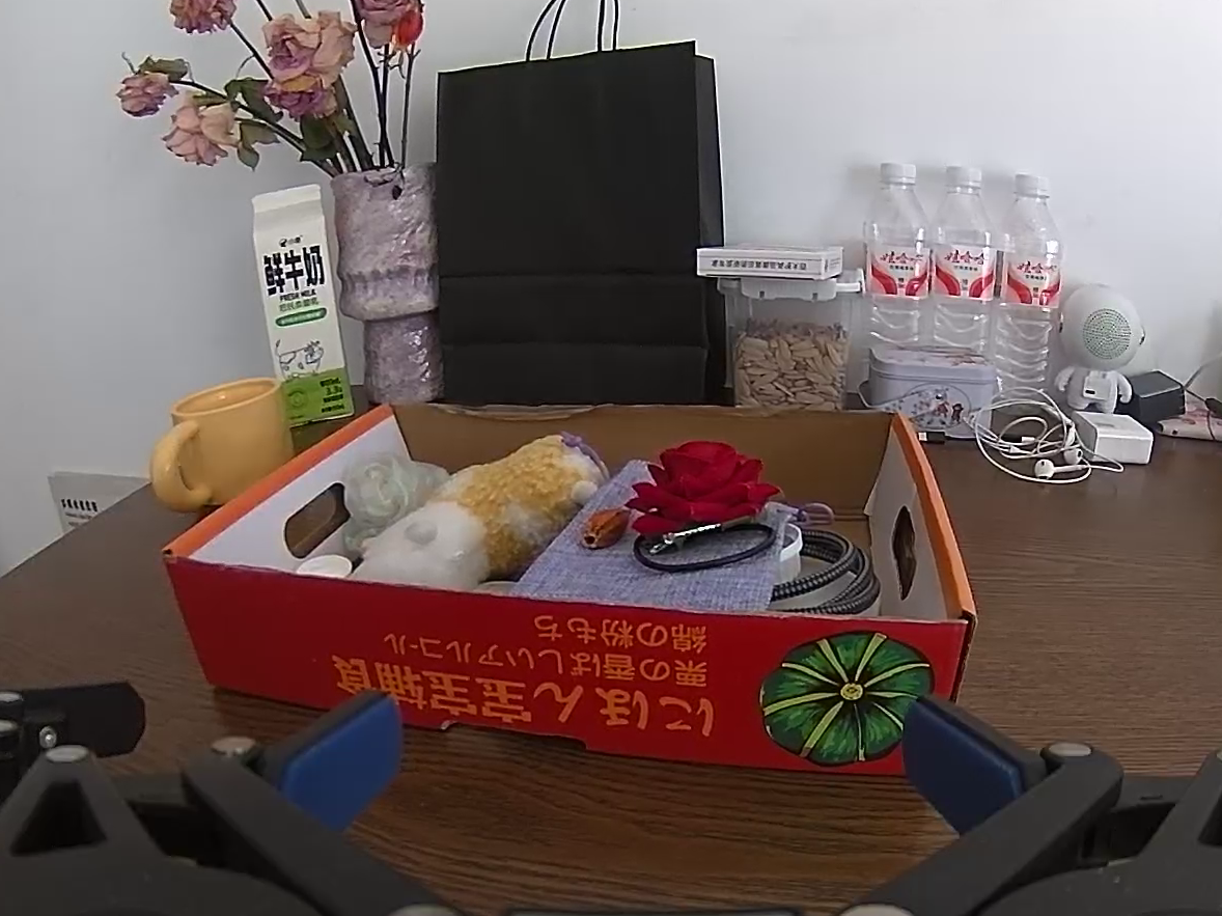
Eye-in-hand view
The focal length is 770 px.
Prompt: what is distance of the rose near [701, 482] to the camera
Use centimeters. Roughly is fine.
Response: Close to 30 centimeters.

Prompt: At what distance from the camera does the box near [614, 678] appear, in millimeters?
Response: 264 millimeters, roughly.

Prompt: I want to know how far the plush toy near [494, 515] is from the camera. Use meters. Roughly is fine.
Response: About 0.37 meters from the camera.

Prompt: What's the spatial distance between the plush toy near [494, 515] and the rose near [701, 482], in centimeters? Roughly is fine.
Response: Straight line: 12 centimeters.

